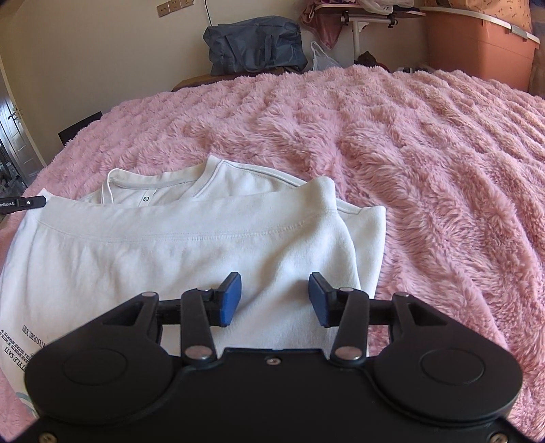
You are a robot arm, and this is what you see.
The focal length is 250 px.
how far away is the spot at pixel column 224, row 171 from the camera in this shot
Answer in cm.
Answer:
About 27.8 cm.
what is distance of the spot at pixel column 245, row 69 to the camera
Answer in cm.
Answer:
Maybe 113.9 cm.
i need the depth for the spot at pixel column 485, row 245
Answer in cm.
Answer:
16.5 cm.
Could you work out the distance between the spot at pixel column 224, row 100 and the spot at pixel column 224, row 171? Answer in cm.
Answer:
They're about 32.2 cm apart.
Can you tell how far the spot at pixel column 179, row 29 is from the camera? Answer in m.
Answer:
Estimated at 1.184 m.
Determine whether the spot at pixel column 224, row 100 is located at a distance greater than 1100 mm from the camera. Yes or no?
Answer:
no
